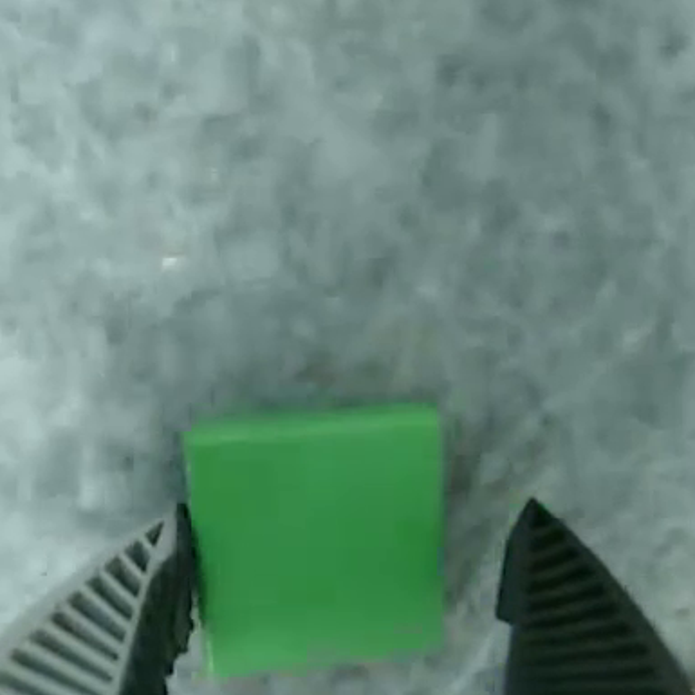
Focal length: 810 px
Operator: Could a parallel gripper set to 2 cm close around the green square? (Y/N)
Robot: N
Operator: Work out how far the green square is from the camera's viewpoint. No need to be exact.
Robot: It's roughly 11 cm from the lens.
